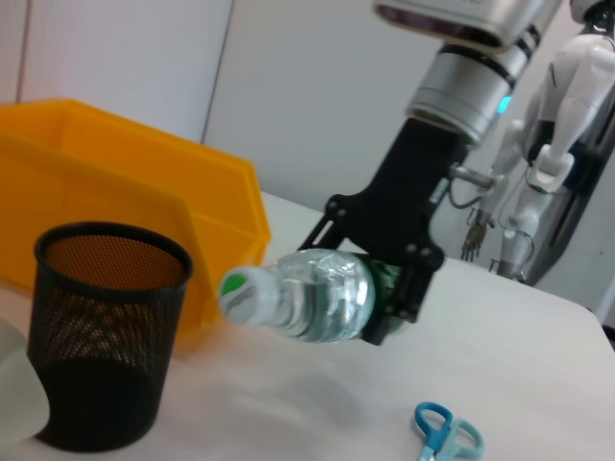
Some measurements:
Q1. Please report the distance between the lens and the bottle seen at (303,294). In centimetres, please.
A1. 34.2cm

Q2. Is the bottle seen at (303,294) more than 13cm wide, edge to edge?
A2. No

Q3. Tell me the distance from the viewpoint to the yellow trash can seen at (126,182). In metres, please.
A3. 0.392m

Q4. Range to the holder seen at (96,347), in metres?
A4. 0.304m

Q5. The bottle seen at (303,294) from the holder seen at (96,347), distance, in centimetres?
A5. 11.5cm

